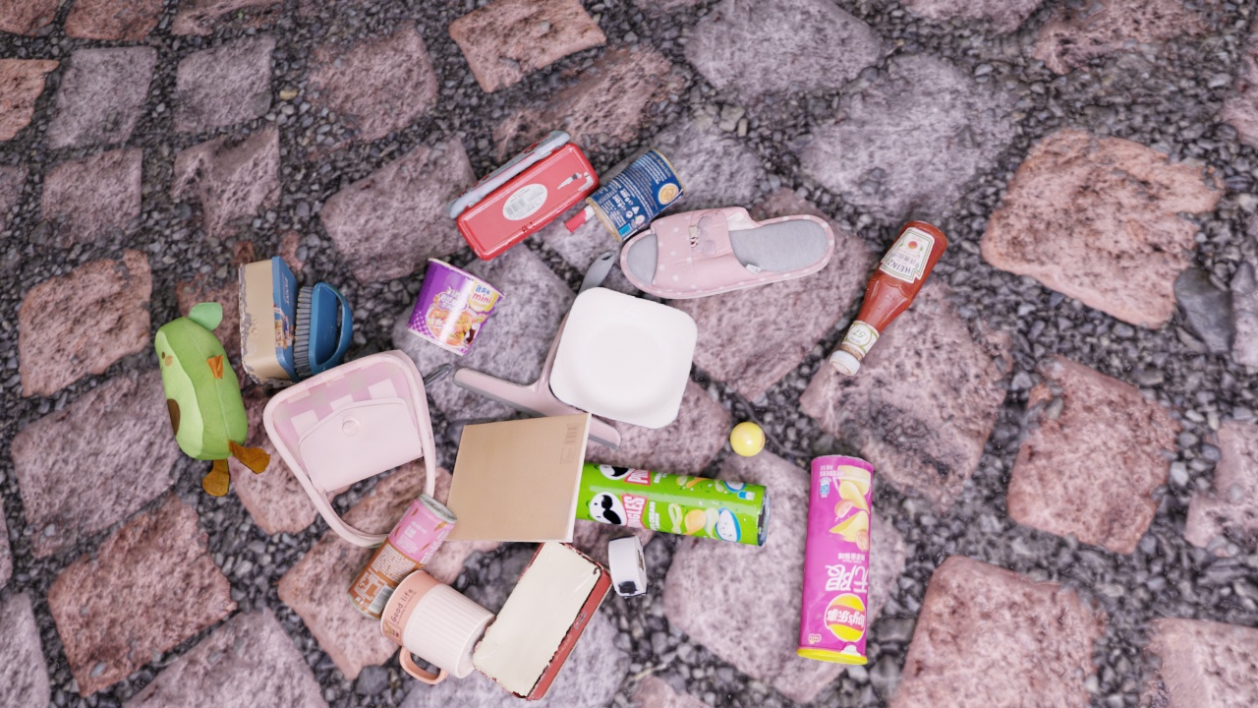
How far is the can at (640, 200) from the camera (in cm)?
119.4
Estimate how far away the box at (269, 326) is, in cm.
123.5
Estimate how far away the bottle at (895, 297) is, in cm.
107.3
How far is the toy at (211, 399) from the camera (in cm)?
117.4
